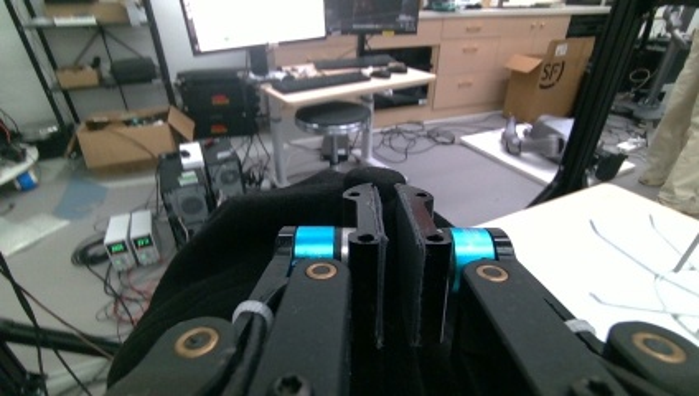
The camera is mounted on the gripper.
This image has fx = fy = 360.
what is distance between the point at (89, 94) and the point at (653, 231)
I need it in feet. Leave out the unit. 10.3
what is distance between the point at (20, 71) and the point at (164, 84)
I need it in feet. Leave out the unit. 2.7
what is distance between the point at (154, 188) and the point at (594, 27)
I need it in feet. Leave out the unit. 12.6
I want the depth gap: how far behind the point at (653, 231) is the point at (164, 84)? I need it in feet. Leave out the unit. 6.1
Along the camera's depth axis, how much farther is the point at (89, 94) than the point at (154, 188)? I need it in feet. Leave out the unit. 1.3
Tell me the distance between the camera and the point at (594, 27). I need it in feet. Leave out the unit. 10.5
